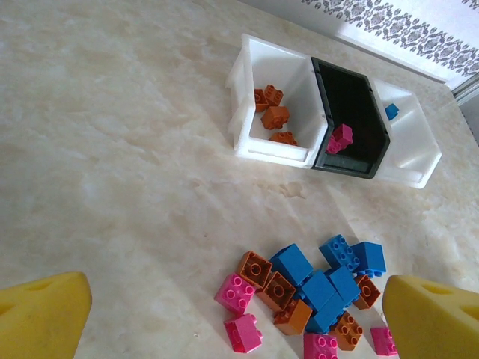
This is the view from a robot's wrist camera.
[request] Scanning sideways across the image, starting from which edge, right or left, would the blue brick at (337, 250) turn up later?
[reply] left
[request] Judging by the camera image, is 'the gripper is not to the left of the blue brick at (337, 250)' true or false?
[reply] false
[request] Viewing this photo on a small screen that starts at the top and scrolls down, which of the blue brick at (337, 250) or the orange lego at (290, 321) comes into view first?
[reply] the blue brick
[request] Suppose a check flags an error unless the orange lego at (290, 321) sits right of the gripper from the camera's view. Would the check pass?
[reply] yes
